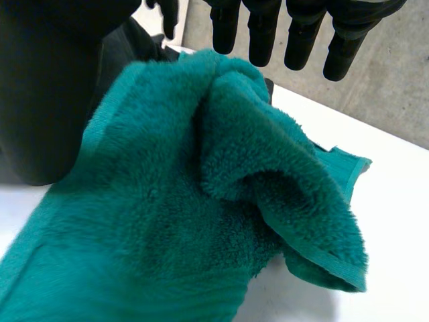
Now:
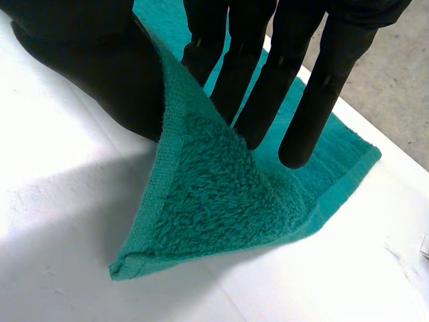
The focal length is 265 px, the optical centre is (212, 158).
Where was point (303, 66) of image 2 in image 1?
[399, 138]
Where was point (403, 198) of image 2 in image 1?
out of view
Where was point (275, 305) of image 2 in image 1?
out of view
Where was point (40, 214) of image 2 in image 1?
out of view
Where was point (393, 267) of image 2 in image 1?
out of view
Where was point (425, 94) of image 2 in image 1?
out of view
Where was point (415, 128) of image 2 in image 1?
out of view
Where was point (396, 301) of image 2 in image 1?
out of view
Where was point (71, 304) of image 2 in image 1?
out of view
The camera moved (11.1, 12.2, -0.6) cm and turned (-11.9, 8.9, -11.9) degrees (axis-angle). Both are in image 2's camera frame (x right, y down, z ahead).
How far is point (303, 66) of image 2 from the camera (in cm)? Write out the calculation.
In image 1: (399, 138)
Lens distortion: small
With the camera's turn undone = (399, 138) rotated by (11.9, -8.9, 11.9) degrees = (352, 119)
Disparity in y = 119 - 66 = 53 px
Pixels from centre = 119 - 158 = -39 px
Depth = (focal length * move down - pixels from centre * move ahead) / disparity = (265 * 12.2 - (-39) * (-0.6)) / 53 = (3233 - 23.4) / 53 = 3209.6 / 53 = 60.6 cm
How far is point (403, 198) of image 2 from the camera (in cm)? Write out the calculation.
In image 1: out of view, so can't triangulate
Depth by eye ≈ 31.2 cm
